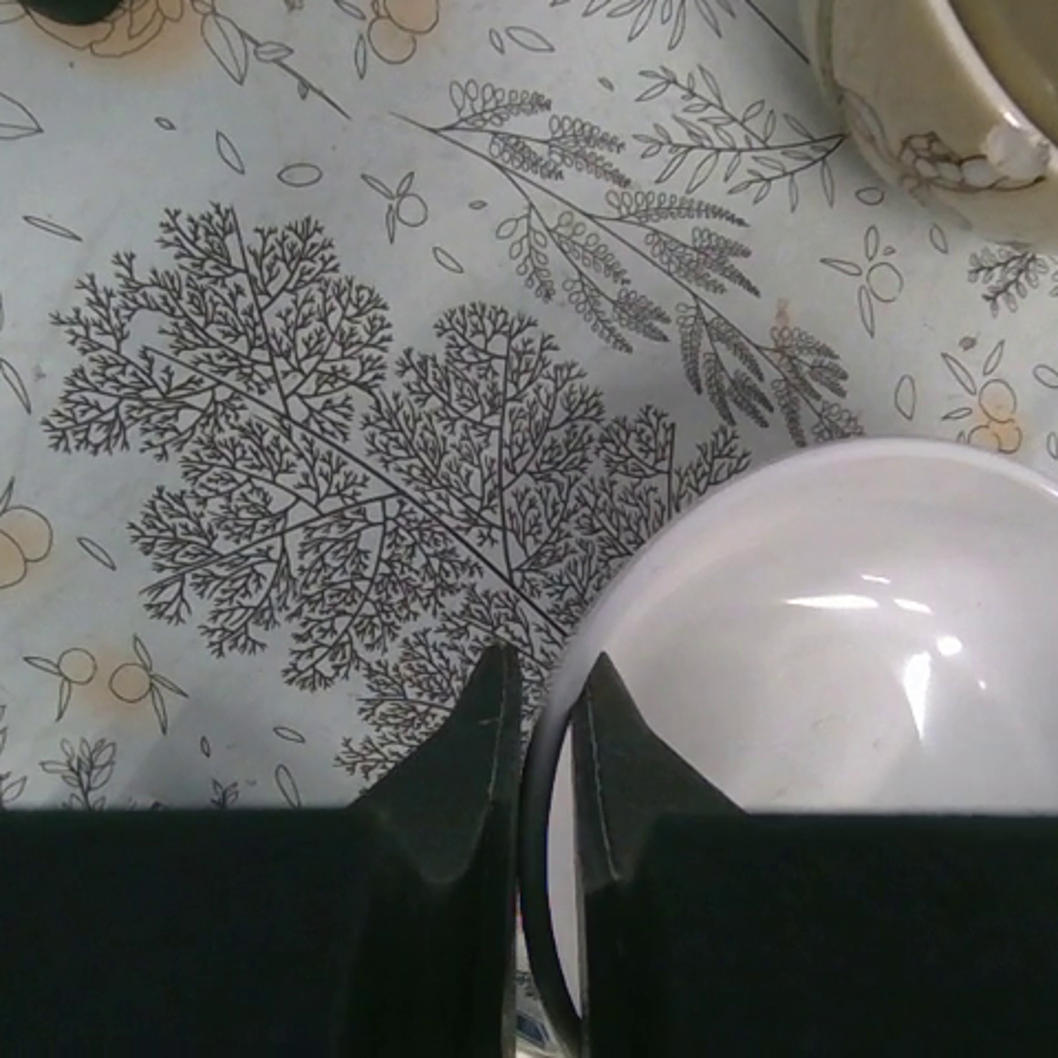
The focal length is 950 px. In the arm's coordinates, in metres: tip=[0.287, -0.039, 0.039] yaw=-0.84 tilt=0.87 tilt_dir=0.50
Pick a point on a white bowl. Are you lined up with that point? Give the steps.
White bowl: pixel (893, 638)
Going straight down, the gripper lands at: (515, 632)
Gap right in the picture ≈ 0.060 m
Gap up in the picture ≈ 0.001 m
Picture right, in the arm's axes = (cos(yaw), sin(yaw)) = (cos(-0.84), sin(-0.84)) = (0.667, -0.745)
Picture up, in the arm's axes = (-sin(yaw), cos(yaw)) = (0.745, 0.667)
Move = gap right × picture right + gap up × picture up = 0.060 × (0.667, -0.745) + 0.001 × (0.745, 0.667) = (0.041, -0.044) m
New position = tip + move = (0.287, -0.039) + (0.041, -0.044) = (0.328, -0.083) m
Length of the move = √(0.041² + (-0.044)²) = 0.060 m
Lined up (within 0.02 m)? 0.060 ≥ 0.02, so no
